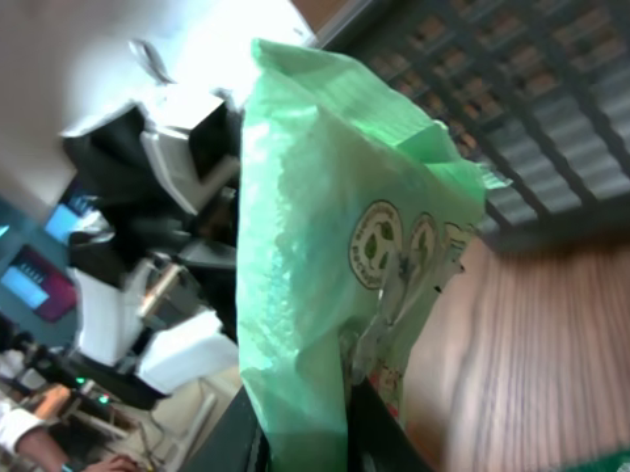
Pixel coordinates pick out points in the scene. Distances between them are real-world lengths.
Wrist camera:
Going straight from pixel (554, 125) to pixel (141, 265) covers 35.4 cm.
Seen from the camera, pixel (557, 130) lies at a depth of 30.4 cm.
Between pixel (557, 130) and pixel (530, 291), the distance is 14.8 cm.
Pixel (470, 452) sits 31.6 cm from the camera.
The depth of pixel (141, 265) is 38.4 cm.
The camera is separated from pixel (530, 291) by 38.0 cm.
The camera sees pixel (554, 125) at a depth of 30.1 cm.
